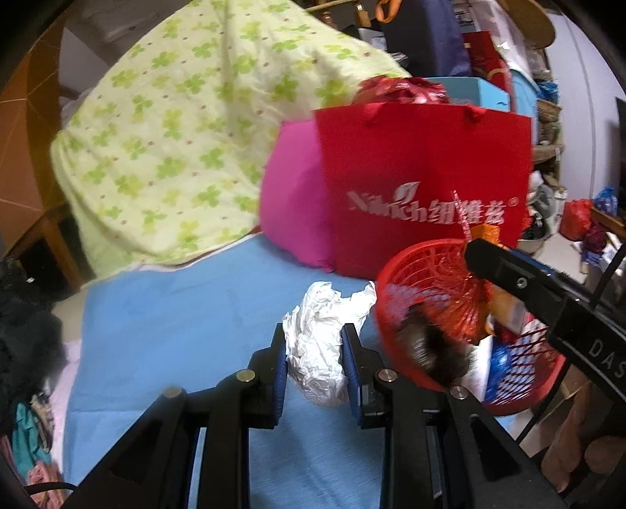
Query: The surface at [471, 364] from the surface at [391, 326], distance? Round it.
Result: 10 centimeters
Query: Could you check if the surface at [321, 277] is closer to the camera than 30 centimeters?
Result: No
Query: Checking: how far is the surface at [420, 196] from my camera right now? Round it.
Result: 30 centimeters
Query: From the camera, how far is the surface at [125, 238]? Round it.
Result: 73 centimeters
